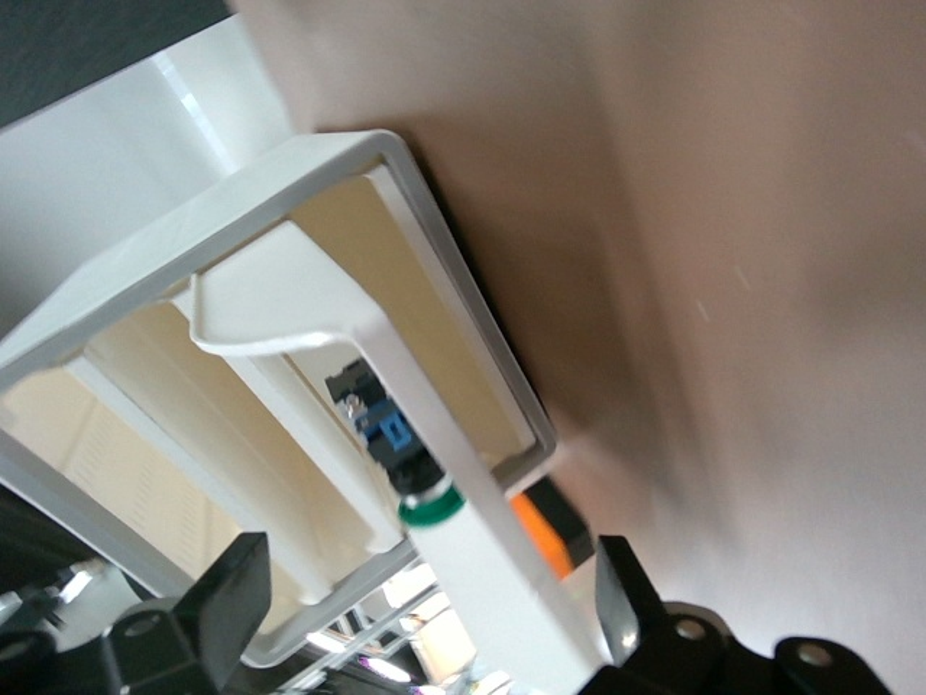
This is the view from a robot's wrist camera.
the button at (392, 442) left or right of hand: Left
the button at (392, 442) vert. offset from the gripper's centerline, wrist cam: 0.6 in up
gripper advance to level with the button at (392, 442): 3.5 in
